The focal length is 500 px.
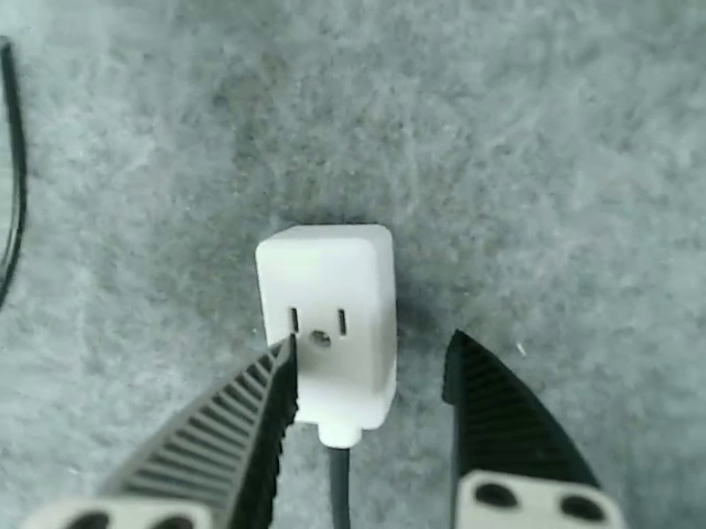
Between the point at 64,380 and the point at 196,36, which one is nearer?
the point at 196,36

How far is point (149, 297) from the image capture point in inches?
6.41

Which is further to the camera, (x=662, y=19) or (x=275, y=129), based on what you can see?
(x=275, y=129)

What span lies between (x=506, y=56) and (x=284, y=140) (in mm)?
61

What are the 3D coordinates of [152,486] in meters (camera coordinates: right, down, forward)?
(-0.032, 0.036, 0.081)

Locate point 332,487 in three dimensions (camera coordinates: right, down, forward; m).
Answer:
(-0.006, 0.073, 0.165)

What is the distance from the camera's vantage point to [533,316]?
0.14 metres

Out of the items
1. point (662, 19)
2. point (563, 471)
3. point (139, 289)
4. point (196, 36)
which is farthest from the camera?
point (139, 289)

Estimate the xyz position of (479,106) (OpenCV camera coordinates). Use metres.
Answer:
(0.033, -0.041, 0.126)

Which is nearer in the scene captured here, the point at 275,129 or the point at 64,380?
the point at 275,129

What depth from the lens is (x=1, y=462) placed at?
0.646ft

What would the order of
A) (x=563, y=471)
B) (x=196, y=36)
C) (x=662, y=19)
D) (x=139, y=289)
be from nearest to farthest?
(x=563, y=471)
(x=662, y=19)
(x=196, y=36)
(x=139, y=289)

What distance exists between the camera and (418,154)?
0.13 metres

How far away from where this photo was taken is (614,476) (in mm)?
149

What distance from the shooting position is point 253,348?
0.528ft

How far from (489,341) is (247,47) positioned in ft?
0.35

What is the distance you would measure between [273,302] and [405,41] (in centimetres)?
7.6

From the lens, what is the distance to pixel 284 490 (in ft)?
0.57

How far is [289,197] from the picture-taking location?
144 millimetres

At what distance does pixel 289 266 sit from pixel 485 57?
0.07 meters

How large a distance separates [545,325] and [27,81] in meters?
0.17

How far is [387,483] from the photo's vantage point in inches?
6.54

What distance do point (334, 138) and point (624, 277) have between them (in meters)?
0.09
